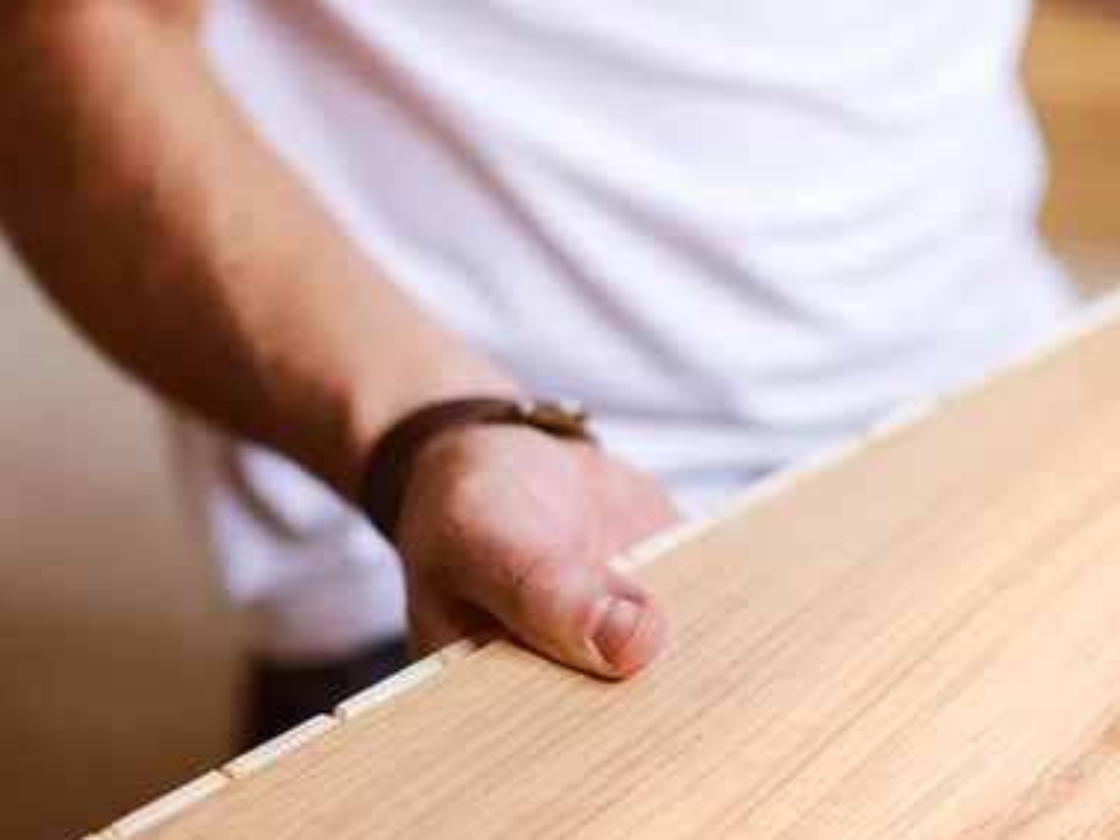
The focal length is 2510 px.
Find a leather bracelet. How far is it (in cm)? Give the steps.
Pixel: (446, 420)
Edges: (358, 484), (570, 402)
Apparent size = √((570 − 358)² + (484 − 402)²) = 227 px
Actual size ≈ 6.5 cm
Depth = focal length × actual size / apparent size = 2510 × 6.5 / 227 = 71.9 cm
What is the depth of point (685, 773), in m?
0.637
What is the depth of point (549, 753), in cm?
64.0
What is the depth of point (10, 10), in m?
0.775
